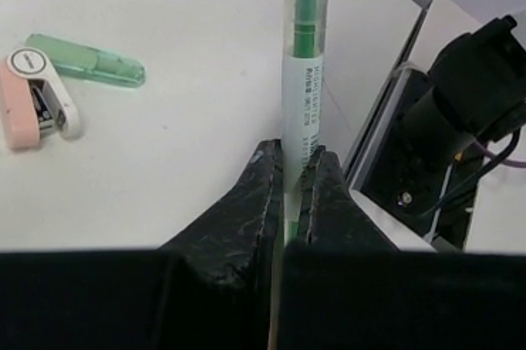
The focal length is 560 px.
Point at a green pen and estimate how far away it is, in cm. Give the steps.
Location: (77, 61)
Endpoints: (45, 53), (144, 78)
Span in pixels = √((144 − 45)² + (78 − 53)²) = 102 px
True span ≈ 7.1 cm
Depth = focal length × true span / span in pixels = 560 × 7.1 / 102 = 39.0 cm
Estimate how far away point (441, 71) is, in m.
0.47
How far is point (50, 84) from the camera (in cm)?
36.3
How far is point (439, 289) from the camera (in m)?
0.03
